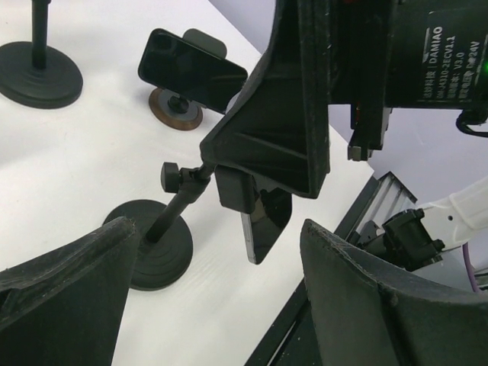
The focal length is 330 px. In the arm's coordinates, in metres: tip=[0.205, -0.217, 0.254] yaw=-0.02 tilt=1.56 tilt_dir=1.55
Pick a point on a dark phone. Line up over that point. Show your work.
Dark phone: at (181, 69)
Going straight down, the gripper lands at: (104, 342)
Error right in the image ≈ 0.005 m
Error up in the image ≈ 0.342 m
Image right, in the arm's axes = (cos(yaw), sin(yaw)) = (cos(-0.02), sin(-0.02)) = (1.000, -0.020)
Image up, in the arm's axes = (-sin(yaw), cos(yaw)) = (0.020, 1.000)
Move = error right * image right + error up * image up = 0.005 * (1.000, -0.020) + 0.342 * (0.020, 1.000) = (0.012, 0.342) m
New position = tip + move = (0.205, -0.217) + (0.012, 0.342) = (0.217, 0.125) m
Length of the move = sqrt(0.012^2 + 0.342^2) = 0.342 m
Lined up already (within 0.02 m)? 0.342 >= 0.02, so no
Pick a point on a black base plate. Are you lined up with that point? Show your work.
Black base plate: at (43, 89)
Going straight down, the gripper lands at: (104, 342)
Error right in the image ≈ -0.151 m
Error up in the image ≈ 0.281 m
Image right, in the arm's axes = (cos(yaw), sin(yaw)) = (cos(-0.02), sin(-0.02)) = (1.000, -0.020)
Image up, in the arm's axes = (-sin(yaw), cos(yaw)) = (0.020, 1.000)
Move = error right * image right + error up * image up = -0.151 * (1.000, -0.020) + 0.281 * (0.020, 1.000) = (-0.145, 0.284) m
New position = tip + move = (0.205, -0.217) + (-0.145, 0.284) = (0.060, 0.067) m
Length of the move = sqrt((-0.145)^2 + 0.284^2) = 0.319 m
Lined up (within 0.02 m)? 0.319 >= 0.02, so no
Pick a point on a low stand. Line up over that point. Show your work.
Low stand: at (165, 252)
Going straight down, the gripper lands at: (104, 342)
Error right in the image ≈ 0.043 m
Error up in the image ≈ 0.102 m
Image right, in the arm's axes = (cos(yaw), sin(yaw)) = (cos(-0.02), sin(-0.02)) = (1.000, -0.020)
Image up, in the arm's axes = (-sin(yaw), cos(yaw)) = (0.020, 1.000)
Move = error right * image right + error up * image up = 0.043 * (1.000, -0.020) + 0.102 * (0.020, 1.000) = (0.045, 0.101) m
New position = tip + move = (0.205, -0.217) + (0.045, 0.101) = (0.250, -0.116) m
Length of the move = sqrt(0.045^2 + 0.101^2) = 0.111 m
Lined up already (within 0.02 m)? 0.111 >= 0.02, so no
